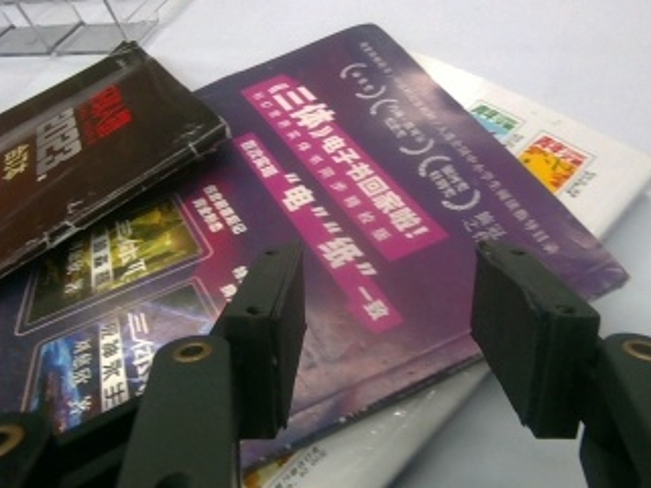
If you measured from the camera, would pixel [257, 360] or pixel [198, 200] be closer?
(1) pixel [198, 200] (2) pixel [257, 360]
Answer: (2) pixel [257, 360]
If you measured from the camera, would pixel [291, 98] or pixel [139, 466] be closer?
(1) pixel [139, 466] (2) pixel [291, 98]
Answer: (1) pixel [139, 466]
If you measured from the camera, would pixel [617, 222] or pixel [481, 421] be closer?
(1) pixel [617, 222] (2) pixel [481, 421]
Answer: (2) pixel [481, 421]
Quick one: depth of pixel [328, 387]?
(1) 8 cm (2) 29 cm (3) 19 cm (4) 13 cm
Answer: (4) 13 cm
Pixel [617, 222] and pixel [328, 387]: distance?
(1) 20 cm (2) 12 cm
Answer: (2) 12 cm
